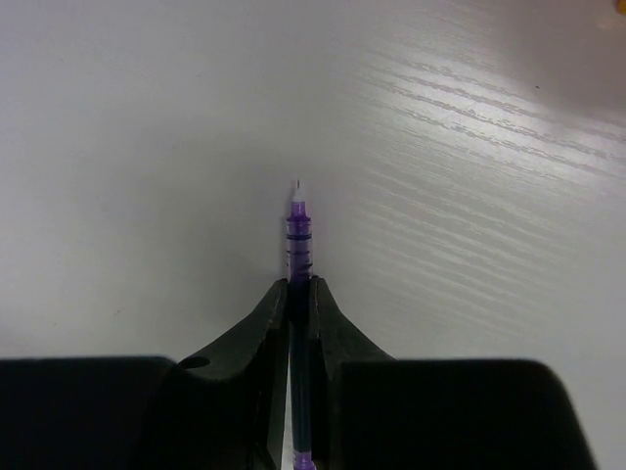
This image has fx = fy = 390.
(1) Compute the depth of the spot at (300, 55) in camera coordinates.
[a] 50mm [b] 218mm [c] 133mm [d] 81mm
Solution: c
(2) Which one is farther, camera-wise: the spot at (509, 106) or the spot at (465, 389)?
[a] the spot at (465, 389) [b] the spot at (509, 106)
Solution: b
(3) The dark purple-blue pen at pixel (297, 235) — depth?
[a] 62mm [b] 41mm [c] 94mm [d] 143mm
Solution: d
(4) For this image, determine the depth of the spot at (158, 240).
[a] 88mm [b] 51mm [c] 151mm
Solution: c
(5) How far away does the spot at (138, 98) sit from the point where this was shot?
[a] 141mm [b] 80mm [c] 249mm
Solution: a
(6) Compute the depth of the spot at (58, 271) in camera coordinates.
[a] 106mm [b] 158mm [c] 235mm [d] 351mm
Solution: b
